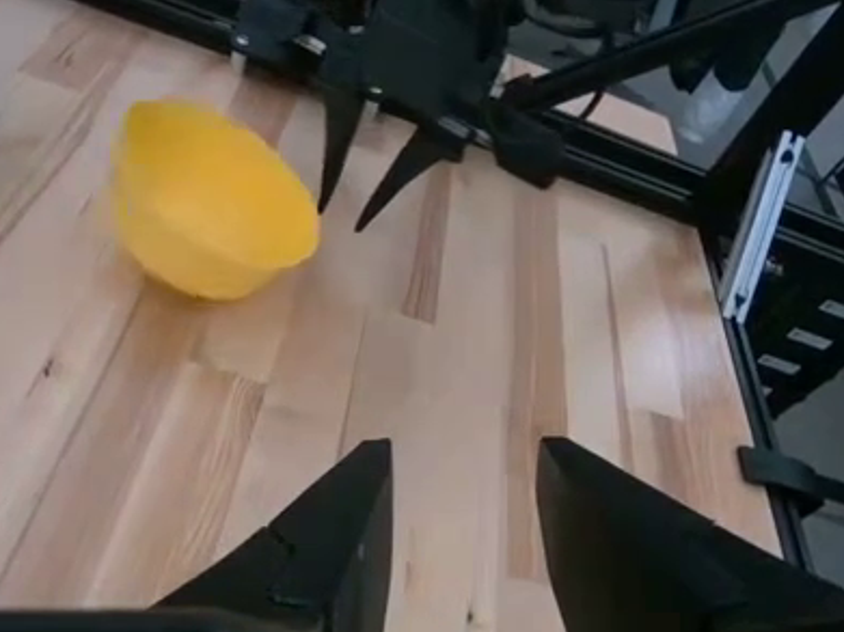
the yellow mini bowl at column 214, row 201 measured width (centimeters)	11.4
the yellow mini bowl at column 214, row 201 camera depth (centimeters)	42.8
